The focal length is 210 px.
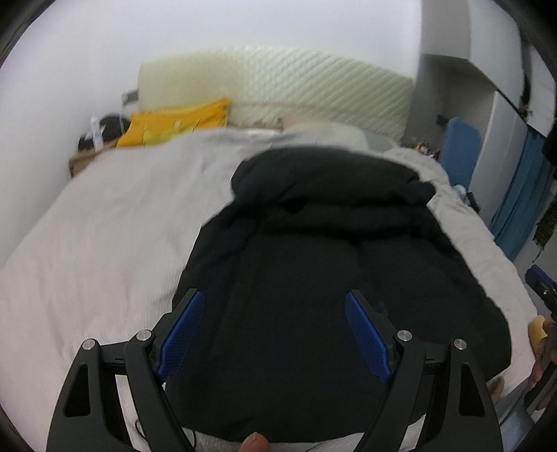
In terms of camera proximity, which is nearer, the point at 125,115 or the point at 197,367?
the point at 197,367

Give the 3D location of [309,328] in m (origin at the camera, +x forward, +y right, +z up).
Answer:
(0.238, 0.041, -0.113)

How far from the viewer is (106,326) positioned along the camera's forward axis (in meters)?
0.258

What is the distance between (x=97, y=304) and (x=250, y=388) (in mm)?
328

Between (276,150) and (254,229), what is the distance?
17.6 cm

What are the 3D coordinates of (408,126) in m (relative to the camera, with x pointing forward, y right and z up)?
(1.138, 0.921, 0.746)

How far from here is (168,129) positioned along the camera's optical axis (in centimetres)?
90.1

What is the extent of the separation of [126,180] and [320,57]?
3.775 ft

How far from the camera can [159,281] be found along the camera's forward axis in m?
0.337

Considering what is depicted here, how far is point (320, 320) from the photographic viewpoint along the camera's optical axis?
247 mm

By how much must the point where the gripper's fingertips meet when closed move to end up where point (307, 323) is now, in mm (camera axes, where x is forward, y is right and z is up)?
(113, 40, -74)

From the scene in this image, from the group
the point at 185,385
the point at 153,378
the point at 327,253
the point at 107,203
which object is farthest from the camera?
the point at 107,203

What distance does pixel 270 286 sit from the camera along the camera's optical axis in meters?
0.302

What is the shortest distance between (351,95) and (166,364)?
4.529 feet

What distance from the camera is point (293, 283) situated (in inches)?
11.96

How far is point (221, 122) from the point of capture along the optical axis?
38.73 inches

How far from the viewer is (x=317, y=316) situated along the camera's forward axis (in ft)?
0.830

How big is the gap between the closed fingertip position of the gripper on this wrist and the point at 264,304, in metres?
0.154

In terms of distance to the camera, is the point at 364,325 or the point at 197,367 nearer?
the point at 364,325

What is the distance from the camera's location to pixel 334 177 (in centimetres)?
36.7

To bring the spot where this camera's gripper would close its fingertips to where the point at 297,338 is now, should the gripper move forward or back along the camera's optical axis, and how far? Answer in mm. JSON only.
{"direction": "forward", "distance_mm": 95}

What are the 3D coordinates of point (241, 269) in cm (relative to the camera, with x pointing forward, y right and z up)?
(33.2, -5.3, -5.7)

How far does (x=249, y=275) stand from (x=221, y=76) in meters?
1.155

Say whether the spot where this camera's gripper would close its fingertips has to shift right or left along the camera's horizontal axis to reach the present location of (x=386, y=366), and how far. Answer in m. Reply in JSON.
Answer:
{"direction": "right", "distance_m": 0.042}

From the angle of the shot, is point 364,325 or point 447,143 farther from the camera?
point 447,143

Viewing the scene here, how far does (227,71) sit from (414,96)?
3.953 ft

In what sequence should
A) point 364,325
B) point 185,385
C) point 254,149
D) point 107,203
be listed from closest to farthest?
point 364,325, point 185,385, point 107,203, point 254,149
